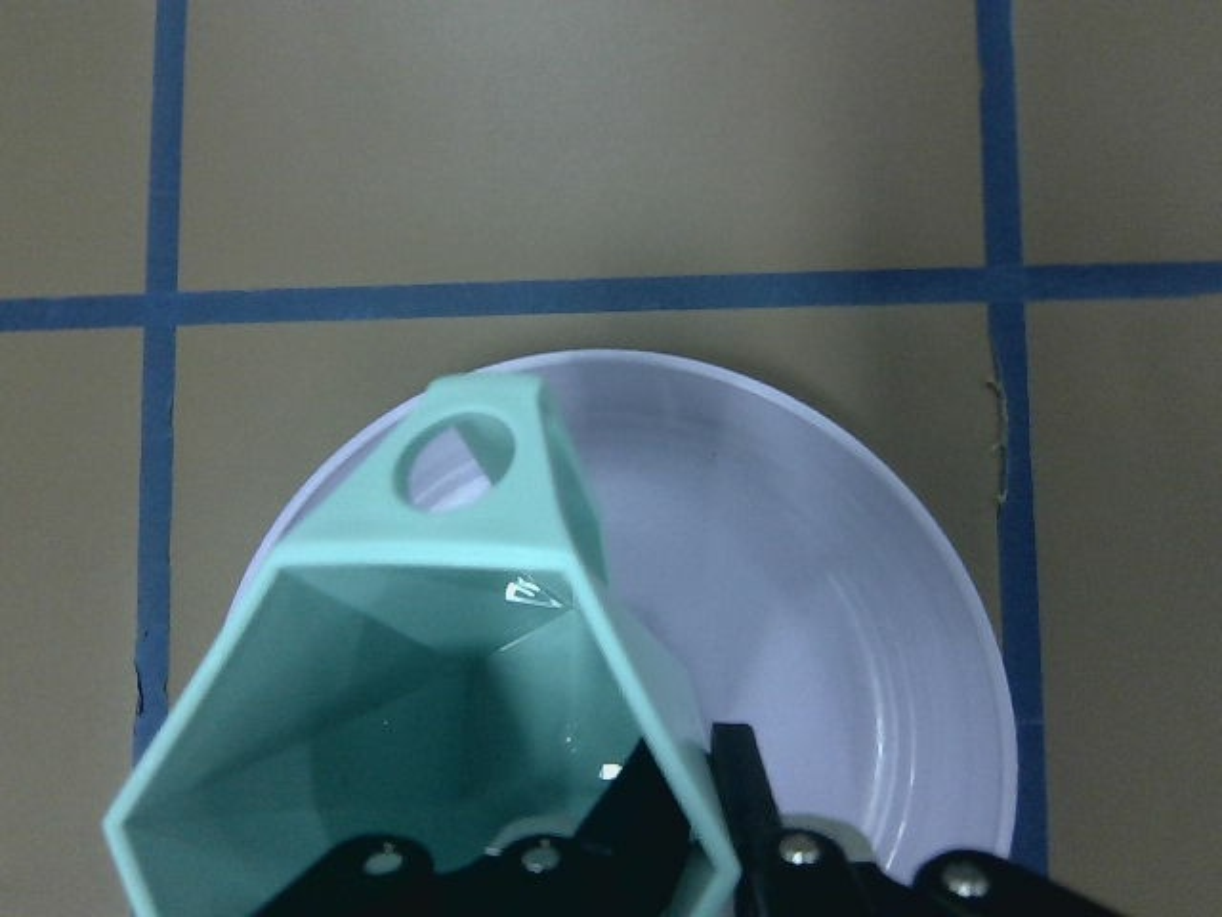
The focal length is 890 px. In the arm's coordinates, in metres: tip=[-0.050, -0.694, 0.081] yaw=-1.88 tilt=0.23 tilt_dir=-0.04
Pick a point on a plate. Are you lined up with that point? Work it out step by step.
Plate: pixel (816, 606)
Where the gripper would land: (684, 779)
Gap right in the image: about 0.036 m
Gap up in the image: about 0.026 m
Image right, in the arm's axes = (cos(yaw), sin(yaw)) = (cos(-1.88), sin(-1.88)) = (-0.304, -0.953)
Image up, in the arm's axes = (-sin(yaw), cos(yaw)) = (0.953, -0.304)
Move = gap right * image right + gap up * image up = 0.036 * (-0.304, -0.953) + 0.026 * (0.953, -0.304) = (0.014, -0.042) m
Goal = tip + move = (-0.050, -0.694) + (0.014, -0.042) = (-0.036, -0.736) m
Length of the move = sqrt(0.014^2 + (-0.042)^2) = 0.044 m
Lined up (within 0.02 m)? 0.044 >= 0.02, so no
